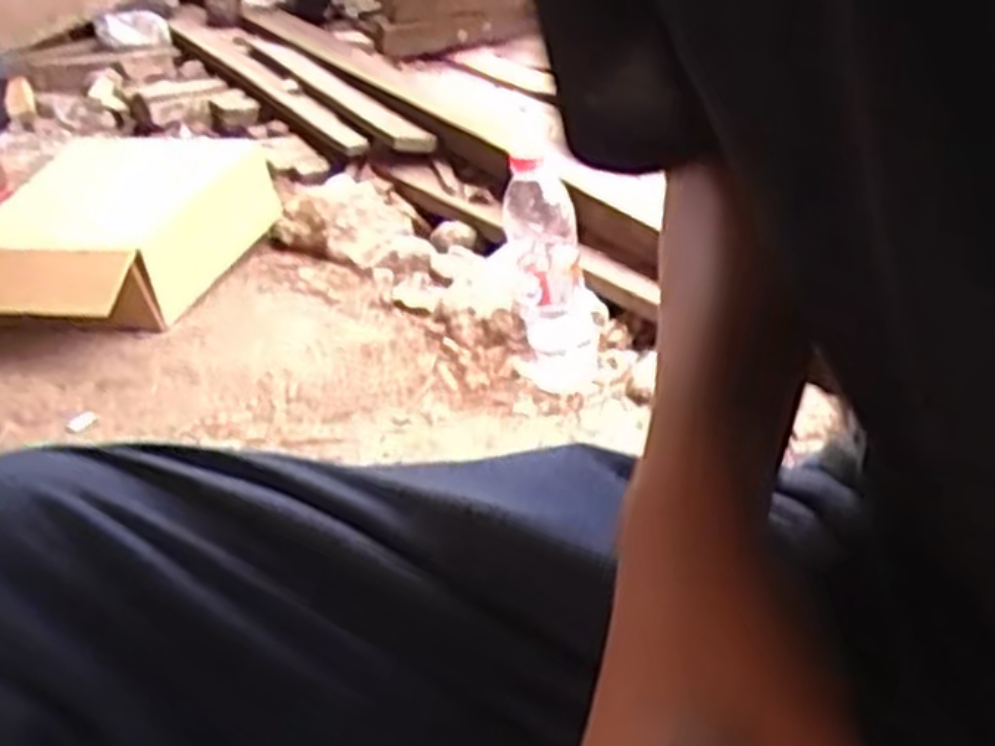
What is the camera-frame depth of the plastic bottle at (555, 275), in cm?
103.6
